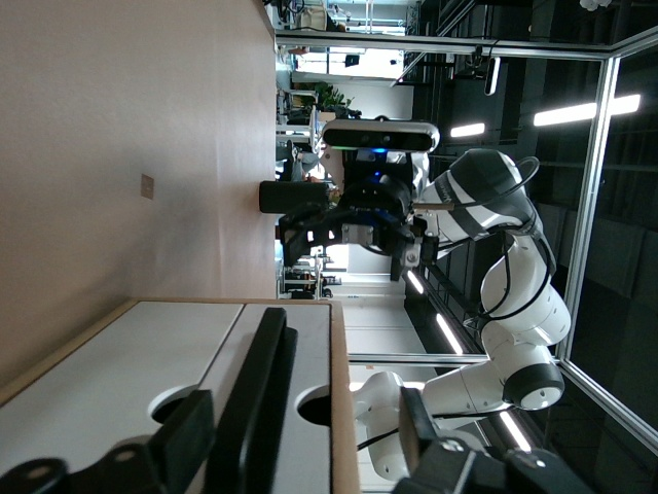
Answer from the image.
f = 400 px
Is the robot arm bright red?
No, the robot arm is mostly white with grey parts.

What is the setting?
It is an indoor robot workspace with a metal frame around a plain brownish surface.

The bar at pixel (258, 395) is on the left or the right of the end effector?
left

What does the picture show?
A sideways view of a white robot arm with a camera and black gripper, beside a brownish surface and a white panel with round holes, with black gripper parts in the foreground.

